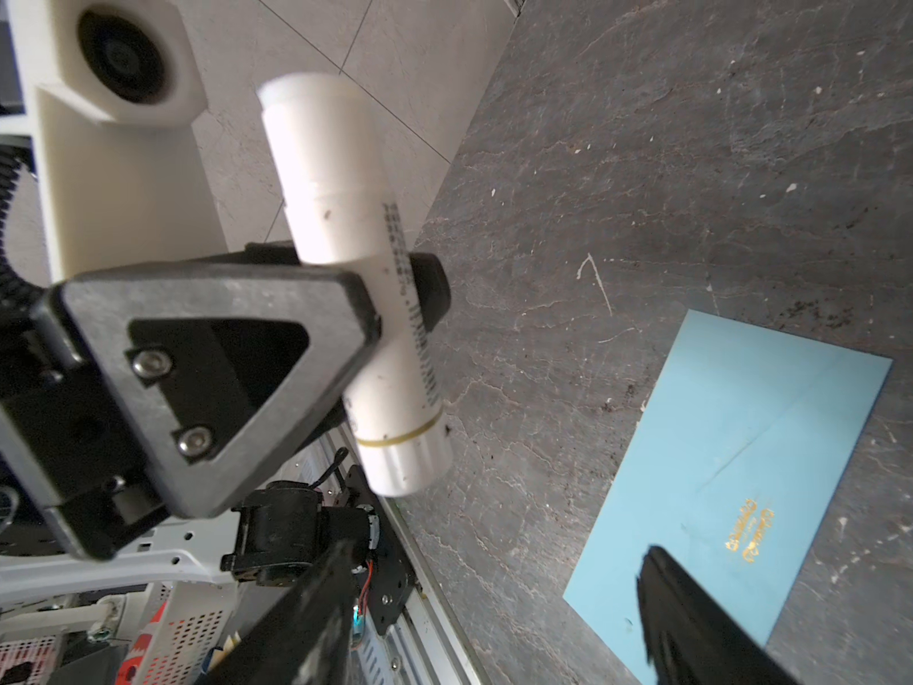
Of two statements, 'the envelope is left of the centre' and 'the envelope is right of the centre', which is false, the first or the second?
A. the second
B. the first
B.
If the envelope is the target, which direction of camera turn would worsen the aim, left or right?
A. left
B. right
A.
